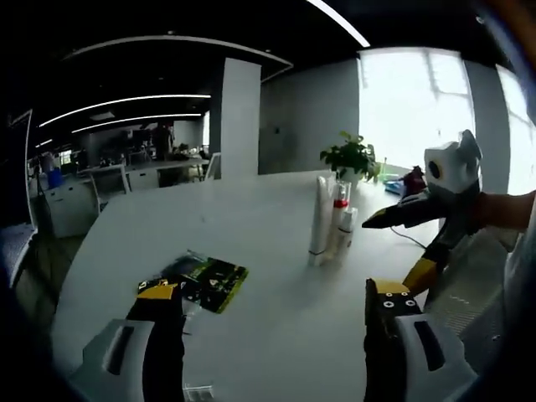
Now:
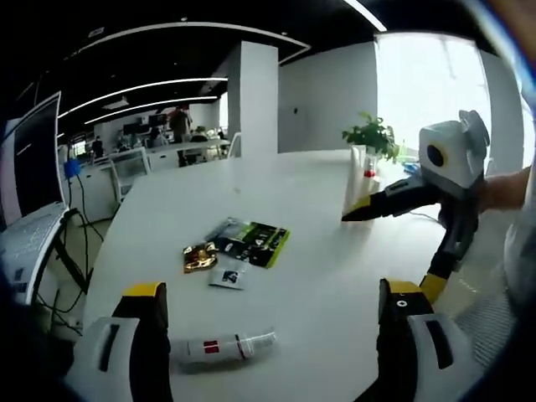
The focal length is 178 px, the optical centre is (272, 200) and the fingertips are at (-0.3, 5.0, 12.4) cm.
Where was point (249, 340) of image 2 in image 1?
[187, 389]
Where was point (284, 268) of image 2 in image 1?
[238, 312]
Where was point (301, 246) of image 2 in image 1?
[261, 286]
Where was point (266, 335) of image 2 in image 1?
[204, 387]
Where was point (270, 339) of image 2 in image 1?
[209, 392]
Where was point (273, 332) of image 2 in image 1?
[211, 385]
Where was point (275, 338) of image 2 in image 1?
[212, 393]
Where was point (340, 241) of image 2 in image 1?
[305, 280]
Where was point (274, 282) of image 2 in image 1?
[224, 328]
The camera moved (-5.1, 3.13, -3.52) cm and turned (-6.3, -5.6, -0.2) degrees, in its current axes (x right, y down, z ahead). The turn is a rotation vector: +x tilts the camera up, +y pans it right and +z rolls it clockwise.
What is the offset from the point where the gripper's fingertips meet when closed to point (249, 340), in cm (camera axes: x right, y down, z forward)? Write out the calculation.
In image 1: (187, 389)
Lens distortion: too large to triangulate
Depth ≈ 14.4 cm
Right of the camera ≈ -2.4 cm
Down from the camera ≈ 14.7 cm
From the fingertips = (right, down, depth) - fingertips = (-2.4, 14.7, 14.4) - (-0.3, 5.0, 12.4) = (-2.1, 9.7, 2.0) cm
Between the fingers? no
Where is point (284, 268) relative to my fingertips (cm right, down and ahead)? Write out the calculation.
In image 1: (238, 312)
Lens distortion: too large to triangulate
Depth ≈ 28.0 cm
Right of the camera ≈ 2.0 cm
Down from the camera ≈ 11.2 cm
From the fingertips = (right, down, depth) - fingertips = (2.0, 11.2, 28.0) - (-0.3, 5.0, 12.4) = (2.3, 6.2, 15.6) cm
Between the fingers? no
